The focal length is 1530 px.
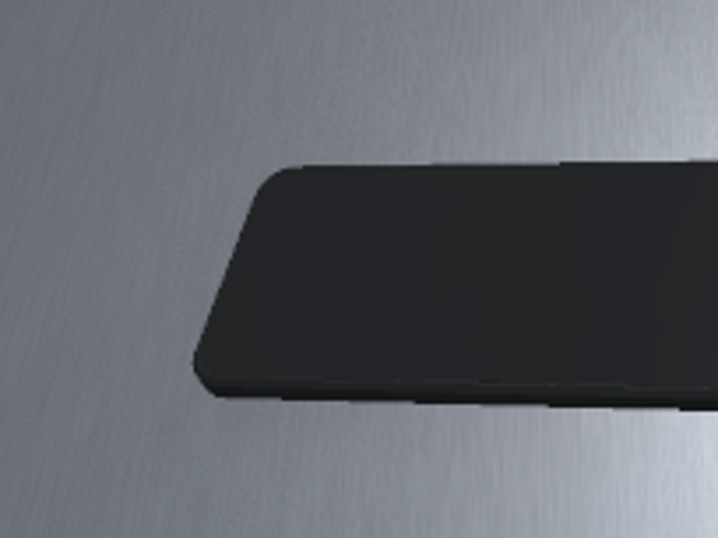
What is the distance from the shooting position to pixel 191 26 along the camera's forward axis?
0.48 m

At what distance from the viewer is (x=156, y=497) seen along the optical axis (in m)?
0.37

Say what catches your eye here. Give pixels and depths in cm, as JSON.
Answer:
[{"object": "phone", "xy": [512, 286], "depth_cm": 36.6}]

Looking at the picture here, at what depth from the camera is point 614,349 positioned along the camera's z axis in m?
0.35

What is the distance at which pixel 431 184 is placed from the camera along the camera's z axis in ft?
1.30

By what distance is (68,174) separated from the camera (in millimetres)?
452

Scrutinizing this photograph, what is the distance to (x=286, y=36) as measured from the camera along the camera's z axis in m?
0.46

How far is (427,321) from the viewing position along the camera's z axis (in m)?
0.37

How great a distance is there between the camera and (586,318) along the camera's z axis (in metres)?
0.35
